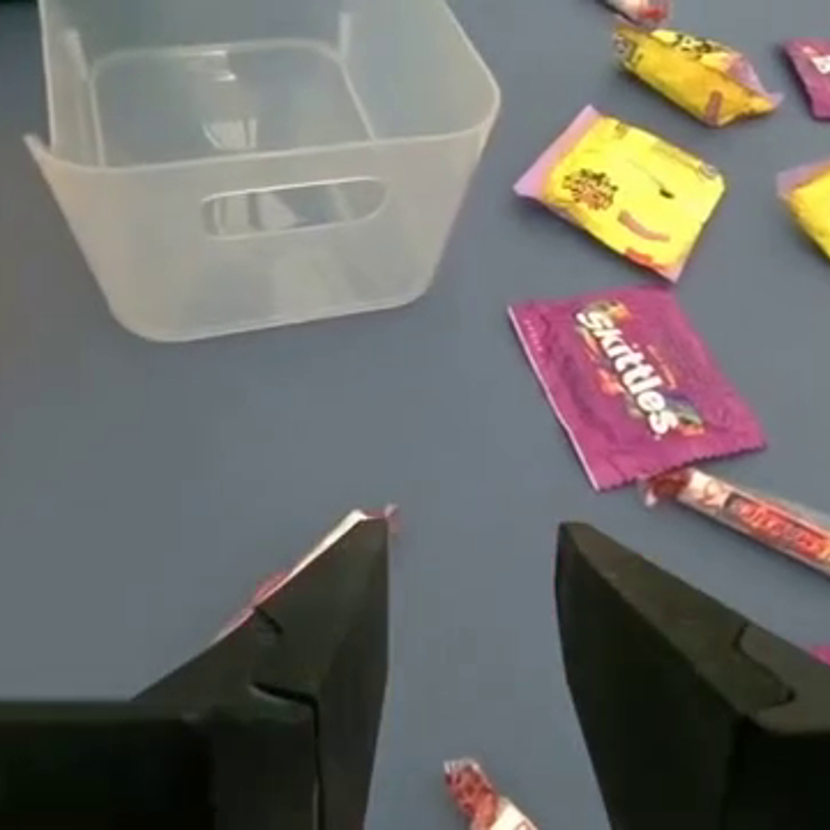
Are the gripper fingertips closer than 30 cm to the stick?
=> yes
